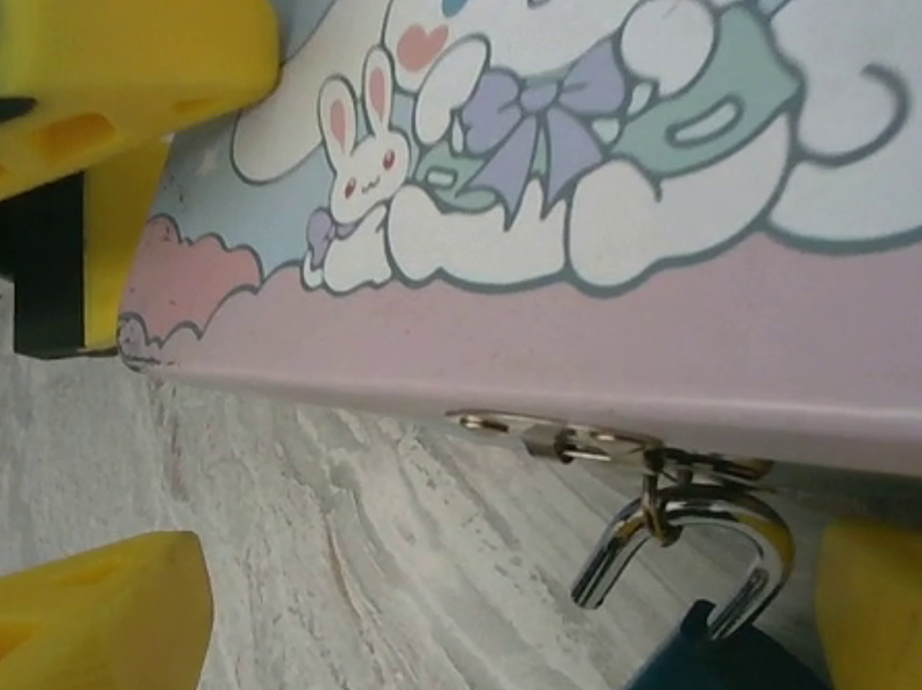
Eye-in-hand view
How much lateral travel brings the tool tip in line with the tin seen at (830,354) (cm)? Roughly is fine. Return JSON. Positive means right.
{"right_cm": 2}
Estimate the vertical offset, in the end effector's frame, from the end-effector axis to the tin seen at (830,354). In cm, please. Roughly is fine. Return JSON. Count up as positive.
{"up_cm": 5}
